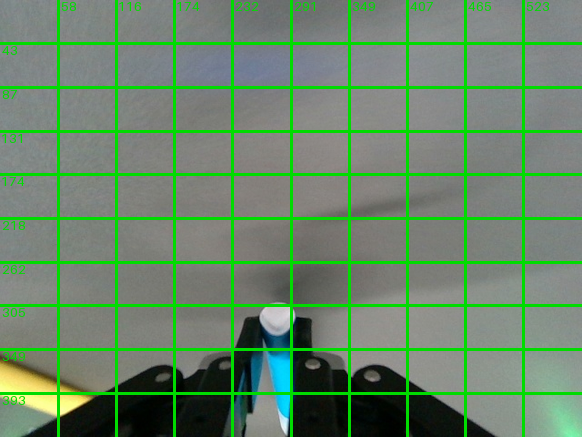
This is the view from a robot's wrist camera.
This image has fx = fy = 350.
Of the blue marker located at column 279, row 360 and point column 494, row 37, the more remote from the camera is the blue marker located at column 279, row 360.
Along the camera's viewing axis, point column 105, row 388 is 0.227 m out.
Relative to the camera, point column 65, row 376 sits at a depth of 0.215 m.
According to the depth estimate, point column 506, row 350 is 0.206 m from the camera.
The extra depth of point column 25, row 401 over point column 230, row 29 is 0.121 m.
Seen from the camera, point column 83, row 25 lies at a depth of 0.088 m.
